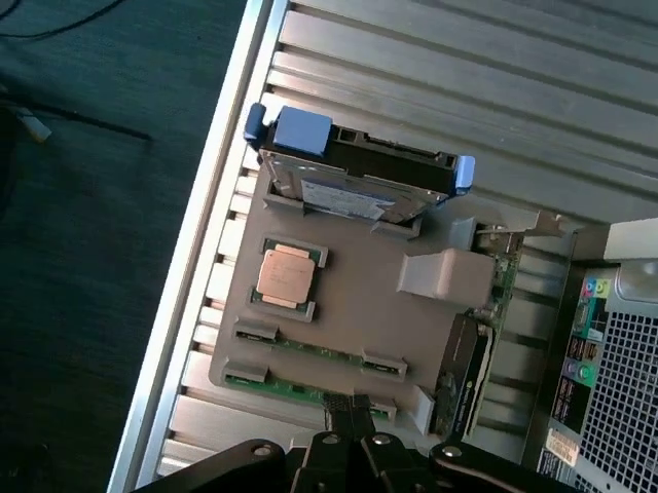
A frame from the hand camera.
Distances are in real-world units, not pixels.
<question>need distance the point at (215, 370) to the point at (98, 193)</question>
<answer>About 1.079 meters apart.</answer>
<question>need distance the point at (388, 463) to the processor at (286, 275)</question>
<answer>About 0.250 meters apart.</answer>
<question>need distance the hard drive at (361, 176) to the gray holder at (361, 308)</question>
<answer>About 0.169 meters apart.</answer>
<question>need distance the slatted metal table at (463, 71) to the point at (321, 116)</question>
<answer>About 0.235 meters apart.</answer>
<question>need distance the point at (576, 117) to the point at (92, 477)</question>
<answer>About 1.430 meters apart.</answer>
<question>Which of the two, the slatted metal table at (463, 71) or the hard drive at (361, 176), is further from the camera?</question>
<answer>The more distant is the slatted metal table.</answer>
